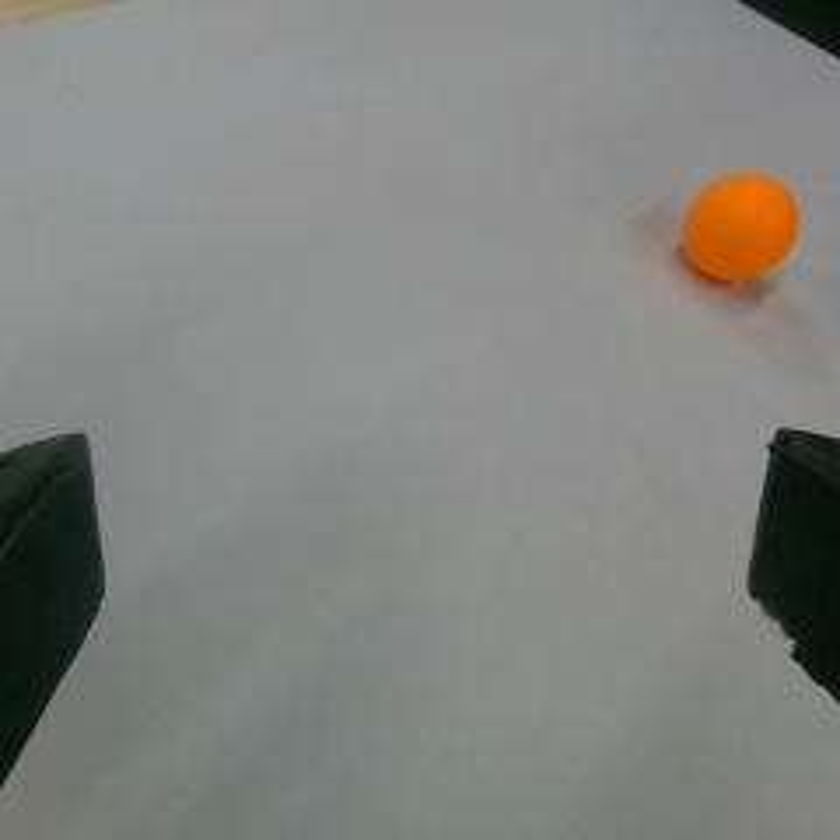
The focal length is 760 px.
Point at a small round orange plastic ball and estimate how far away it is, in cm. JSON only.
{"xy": [743, 208], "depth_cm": 27.3}
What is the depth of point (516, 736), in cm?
18.2
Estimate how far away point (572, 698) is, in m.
0.19
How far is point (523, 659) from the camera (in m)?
0.19
